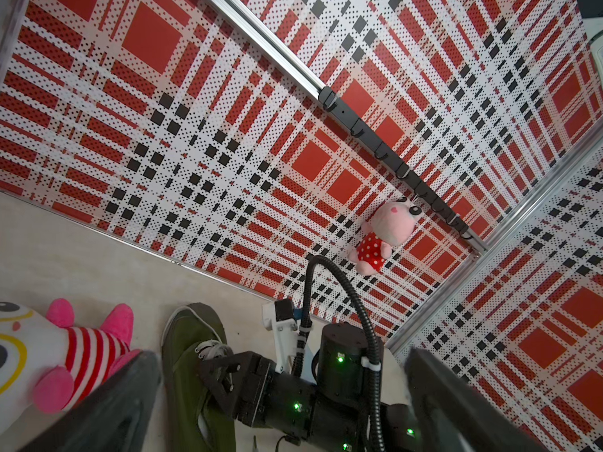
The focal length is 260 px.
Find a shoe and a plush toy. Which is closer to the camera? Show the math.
Shoe: at (203, 431), depth ≈ 30.7 cm
Plush toy: at (387, 231), depth ≈ 61.7 cm
Comparison: 30.7 < 61.7
Closer: shoe
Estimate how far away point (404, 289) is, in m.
0.878
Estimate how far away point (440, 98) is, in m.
0.598
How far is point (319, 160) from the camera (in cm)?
60.1
